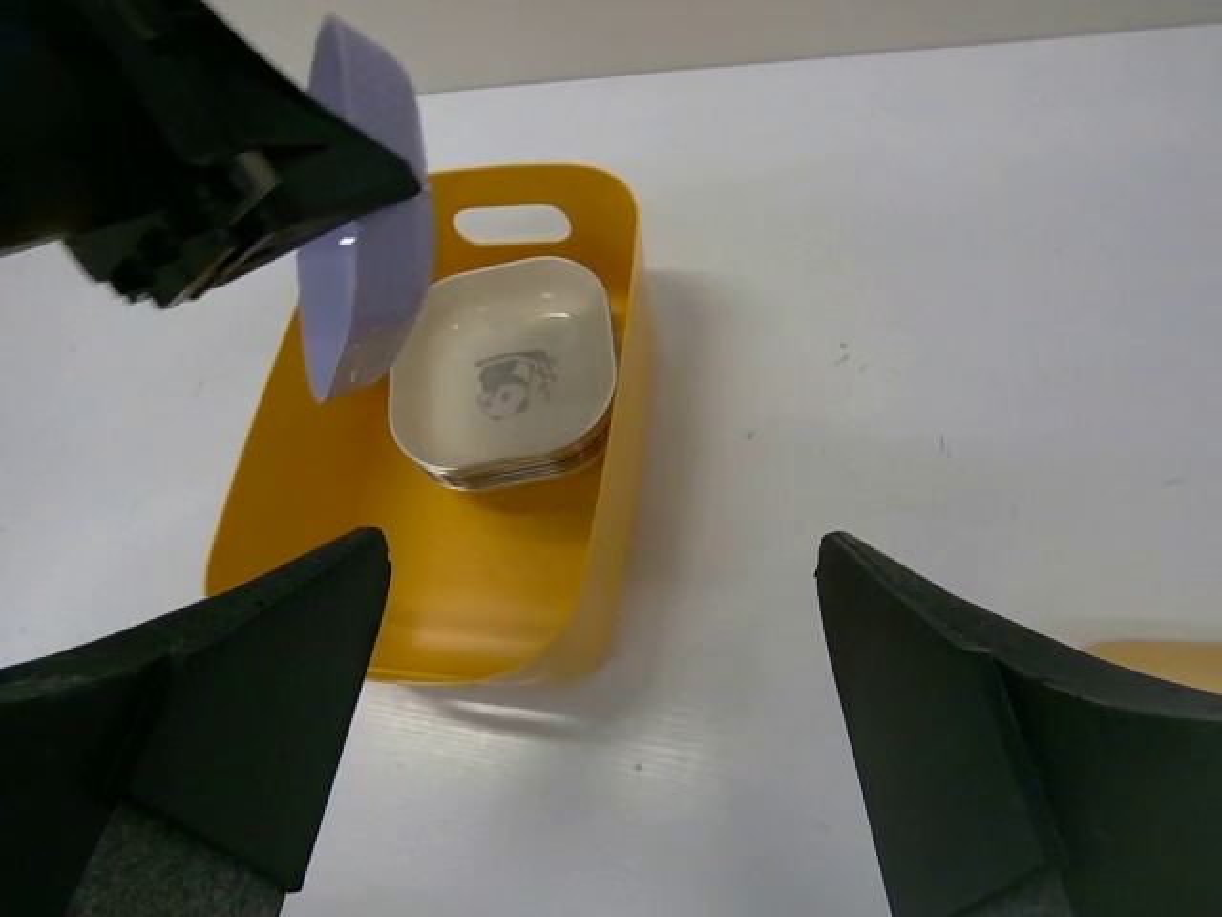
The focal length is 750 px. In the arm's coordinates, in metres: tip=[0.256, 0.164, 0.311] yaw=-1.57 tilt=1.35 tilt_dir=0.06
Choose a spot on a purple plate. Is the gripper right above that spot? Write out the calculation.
Purple plate: pixel (367, 272)
Going straight down, the gripper lands at: (748, 732)
Offset right in the picture ≈ -0.107 m
Offset up in the picture ≈ 0.135 m
Picture right, in the arm's axes = (cos(yaw), sin(yaw)) = (cos(-1.57), sin(-1.57)) = (0.001, -1.000)
Picture up, in the arm's axes = (-sin(yaw), cos(yaw)) = (1.000, 0.001)
Move = offset right × picture right + offset up × picture up = -0.107 × (0.001, -1.000) + 0.135 × (1.000, 0.001) = (0.135, 0.107) m
Goal = tip + move = (0.256, 0.164) + (0.135, 0.107) = (0.391, 0.271) m
Length of the move = √(0.135² + 0.107²) = 0.172 m
Lined up (within 0.02 m)? 0.172 ≥ 0.02, so no
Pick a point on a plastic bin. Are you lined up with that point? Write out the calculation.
Plastic bin: pixel (506, 581)
Going straight down, the gripper lands at: (748, 732)
Offset right in the picture ≈ -0.143 m
Offset up in the picture ≈ 0.091 m
Picture right, in the arm's axes = (cos(yaw), sin(yaw)) = (cos(-1.57), sin(-1.57)) = (0.001, -1.000)
Picture up, in the arm's axes = (-sin(yaw), cos(yaw)) = (1.000, 0.001)
Move = offset right × picture right + offset up × picture up = -0.143 × (0.001, -1.000) + 0.091 × (1.000, 0.001) = (0.091, 0.143) m
Goal = tip + move = (0.256, 0.164) + (0.091, 0.143) = (0.347, 0.307) m
Length of the move = √(0.091² + 0.143²) = 0.169 m
Lined up (within 0.02 m)? 0.169 ≥ 0.02, so no
